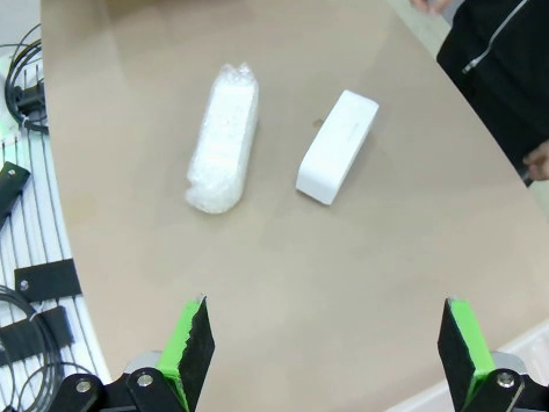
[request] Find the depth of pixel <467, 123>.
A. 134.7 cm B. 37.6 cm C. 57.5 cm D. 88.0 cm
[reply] C
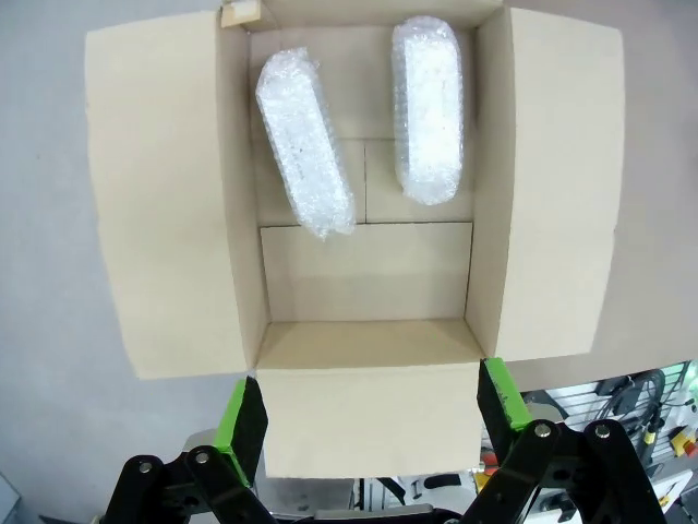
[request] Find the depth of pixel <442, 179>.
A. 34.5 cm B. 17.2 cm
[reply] A
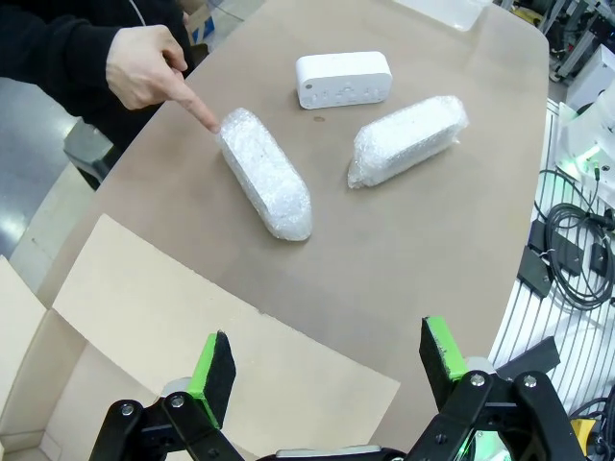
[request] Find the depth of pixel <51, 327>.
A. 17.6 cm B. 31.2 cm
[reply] B
